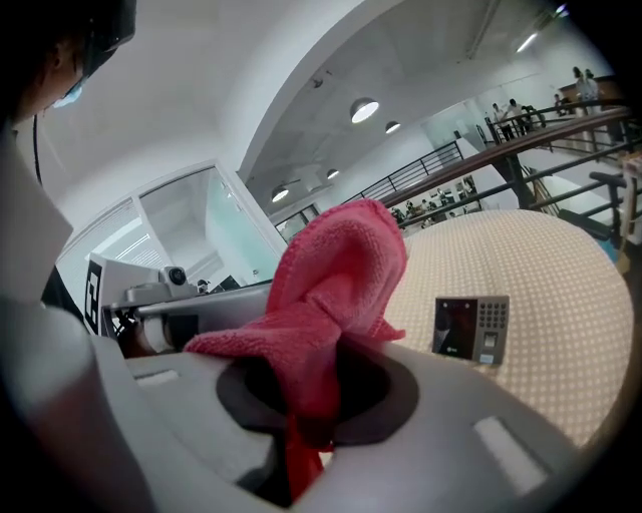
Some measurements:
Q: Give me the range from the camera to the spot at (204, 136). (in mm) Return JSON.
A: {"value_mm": 1598}
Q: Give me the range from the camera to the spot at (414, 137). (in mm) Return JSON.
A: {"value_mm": 5243}
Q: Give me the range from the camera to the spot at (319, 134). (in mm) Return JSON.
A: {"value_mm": 4949}
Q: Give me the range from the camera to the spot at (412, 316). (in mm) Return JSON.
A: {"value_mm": 501}
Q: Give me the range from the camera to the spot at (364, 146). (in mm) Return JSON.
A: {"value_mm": 5898}
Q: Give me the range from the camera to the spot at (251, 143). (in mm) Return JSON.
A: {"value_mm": 1546}
